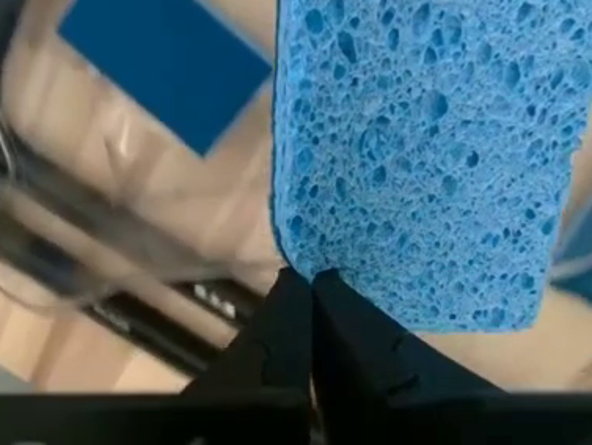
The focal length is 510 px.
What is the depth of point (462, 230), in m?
0.113
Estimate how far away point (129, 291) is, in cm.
32.8
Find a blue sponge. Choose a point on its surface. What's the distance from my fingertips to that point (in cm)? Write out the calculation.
Where the fingertips would meet: at (312, 296), depth ≈ 11.0 cm
Blue sponge: at (451, 16), depth ≈ 10.0 cm
Forward = object depth − fingertip depth = 10.0 − 11.0 = -1.0 cm
Right of the fingertips ≈ 2.7 cm
Down from the fingertips ≈ -5.7 cm
Total distance = √(forward² + right² + down²) = √((-1.0)² + 2.7² + (-5.7)²) = 6.4 cm
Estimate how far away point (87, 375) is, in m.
0.372
